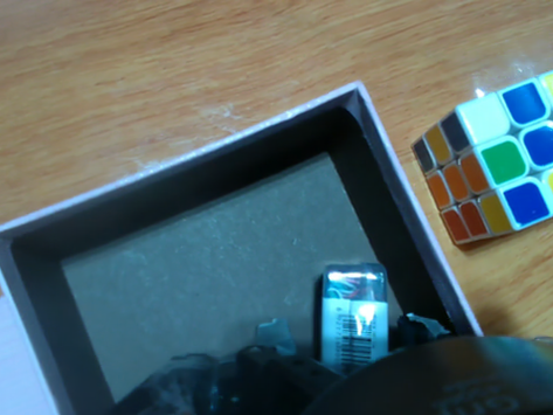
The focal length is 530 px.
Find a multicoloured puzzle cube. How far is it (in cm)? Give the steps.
Pixel: (518, 156)
Endpoints: (492, 94), (543, 219)
Apparent span = √((543 - 492)² + (219 - 94)²) = 135 px
True span ≈ 5.4 cm
Depth = focal length · true span / apparent span = 530 · 5.4 / 135 = 21.2 cm
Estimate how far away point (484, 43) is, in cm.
27.9
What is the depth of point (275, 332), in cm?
24.3
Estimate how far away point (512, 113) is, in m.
0.214
